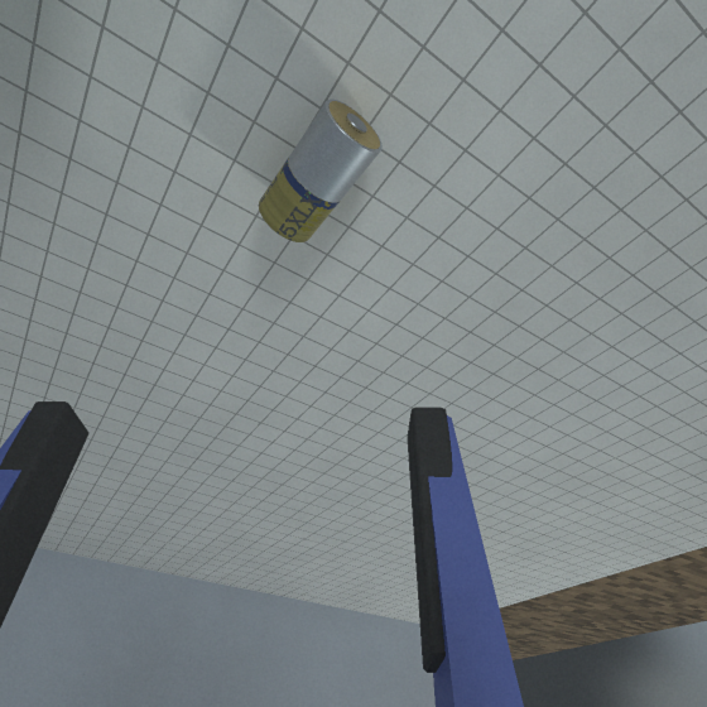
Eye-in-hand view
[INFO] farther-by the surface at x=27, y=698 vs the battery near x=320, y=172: 11.4 in.
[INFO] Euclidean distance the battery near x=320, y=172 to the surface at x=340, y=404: 7.2 in.
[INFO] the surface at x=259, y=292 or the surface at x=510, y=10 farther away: The surface at x=259, y=292.
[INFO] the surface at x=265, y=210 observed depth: 7.8 in.
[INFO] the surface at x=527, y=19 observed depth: 6.5 in.
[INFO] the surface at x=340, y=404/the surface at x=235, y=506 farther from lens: The surface at x=235, y=506.
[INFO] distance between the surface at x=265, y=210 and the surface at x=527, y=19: 4.5 in.
